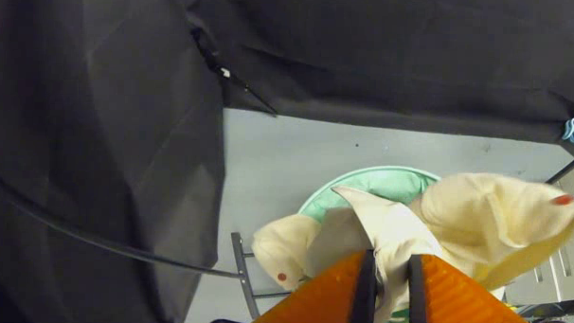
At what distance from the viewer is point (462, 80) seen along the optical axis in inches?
30.40

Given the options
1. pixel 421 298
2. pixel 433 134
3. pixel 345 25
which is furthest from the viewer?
pixel 433 134

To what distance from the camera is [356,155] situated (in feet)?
3.678

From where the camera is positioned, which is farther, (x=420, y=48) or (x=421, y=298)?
(x=420, y=48)

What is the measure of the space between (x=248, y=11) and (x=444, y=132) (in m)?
0.892

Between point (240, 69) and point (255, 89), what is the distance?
0.106 m

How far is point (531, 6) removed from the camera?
0.457 metres

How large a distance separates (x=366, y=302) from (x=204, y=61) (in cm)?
94.9

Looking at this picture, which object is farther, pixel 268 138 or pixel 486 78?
pixel 268 138

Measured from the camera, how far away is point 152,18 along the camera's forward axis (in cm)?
64.6

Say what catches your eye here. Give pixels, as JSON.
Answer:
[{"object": "green hamper", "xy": [384, 182]}]

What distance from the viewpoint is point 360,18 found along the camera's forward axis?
66.3 cm

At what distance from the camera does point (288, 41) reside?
2.571 feet

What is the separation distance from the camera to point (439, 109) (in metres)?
0.933

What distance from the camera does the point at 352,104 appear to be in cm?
100.1

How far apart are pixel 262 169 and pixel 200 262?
18.55 inches

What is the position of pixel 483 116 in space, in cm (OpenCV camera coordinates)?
(71.0, -18.0, 92.2)

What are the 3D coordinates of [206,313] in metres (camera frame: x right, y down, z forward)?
(-0.342, 0.609, 0.942)
